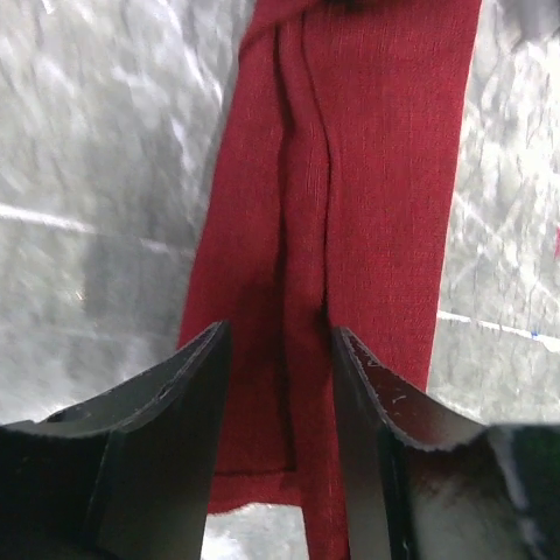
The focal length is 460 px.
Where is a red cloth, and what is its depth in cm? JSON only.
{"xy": [326, 232], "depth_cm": 16.5}
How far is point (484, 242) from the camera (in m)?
0.208
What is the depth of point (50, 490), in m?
0.051
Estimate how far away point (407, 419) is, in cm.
7.6
